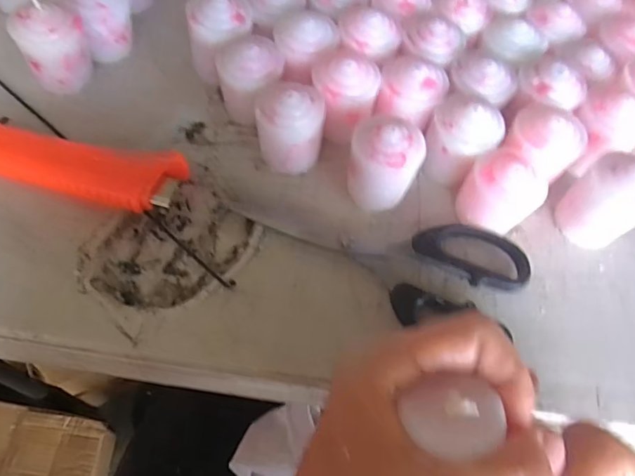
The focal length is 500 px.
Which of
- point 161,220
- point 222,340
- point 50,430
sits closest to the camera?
point 222,340

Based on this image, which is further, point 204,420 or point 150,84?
point 204,420

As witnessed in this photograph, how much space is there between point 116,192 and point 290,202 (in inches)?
3.76

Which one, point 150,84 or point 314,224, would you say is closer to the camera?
point 314,224

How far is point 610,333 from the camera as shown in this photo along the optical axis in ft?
0.90

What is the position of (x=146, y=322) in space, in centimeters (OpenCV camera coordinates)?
(-8.6, 4.3, 24.6)

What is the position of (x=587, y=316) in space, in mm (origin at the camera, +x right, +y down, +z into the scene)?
(145, 43, 277)

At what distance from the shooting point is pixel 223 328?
249 mm

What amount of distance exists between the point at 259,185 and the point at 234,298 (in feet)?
0.24

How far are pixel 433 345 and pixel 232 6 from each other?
0.23m

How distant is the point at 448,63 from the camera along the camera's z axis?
29.9 cm

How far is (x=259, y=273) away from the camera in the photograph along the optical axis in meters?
0.27

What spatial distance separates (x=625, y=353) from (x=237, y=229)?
8.62 inches

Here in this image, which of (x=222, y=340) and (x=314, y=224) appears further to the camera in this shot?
(x=314, y=224)

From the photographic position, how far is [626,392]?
261mm

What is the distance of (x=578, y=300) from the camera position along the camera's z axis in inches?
11.02

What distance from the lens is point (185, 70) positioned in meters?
0.33

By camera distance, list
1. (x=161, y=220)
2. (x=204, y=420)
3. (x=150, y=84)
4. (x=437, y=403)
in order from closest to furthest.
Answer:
1. (x=437, y=403)
2. (x=161, y=220)
3. (x=150, y=84)
4. (x=204, y=420)

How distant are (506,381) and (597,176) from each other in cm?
14.9

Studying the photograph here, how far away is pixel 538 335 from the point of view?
0.876 feet

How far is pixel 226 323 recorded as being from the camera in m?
0.25

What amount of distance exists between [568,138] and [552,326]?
10.1 centimetres

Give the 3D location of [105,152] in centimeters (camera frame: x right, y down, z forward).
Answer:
(-11.6, -4.7, 26.7)
